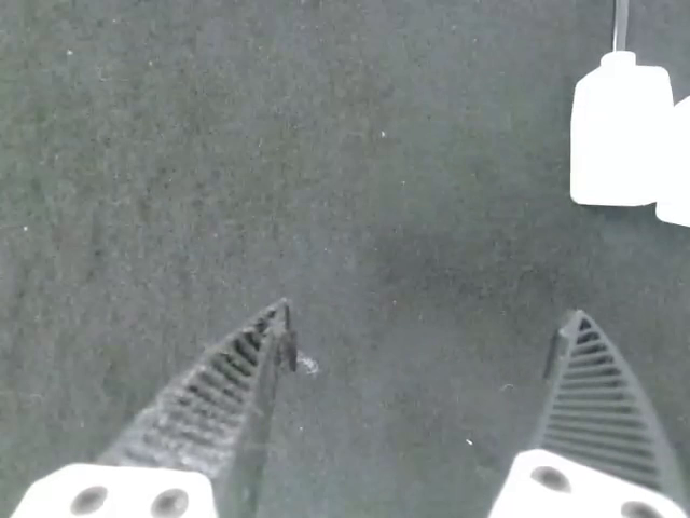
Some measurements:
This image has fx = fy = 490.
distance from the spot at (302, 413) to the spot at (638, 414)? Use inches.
Approximately 4.7 in.
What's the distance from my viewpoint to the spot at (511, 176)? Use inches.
Approximately 7.5 in.
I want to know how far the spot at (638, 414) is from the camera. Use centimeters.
Approximately 8.5 cm.
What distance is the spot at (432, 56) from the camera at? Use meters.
Approximately 0.195 m.
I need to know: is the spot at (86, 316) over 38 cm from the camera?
No.
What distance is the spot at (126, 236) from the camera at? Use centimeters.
Approximately 18.4 cm.
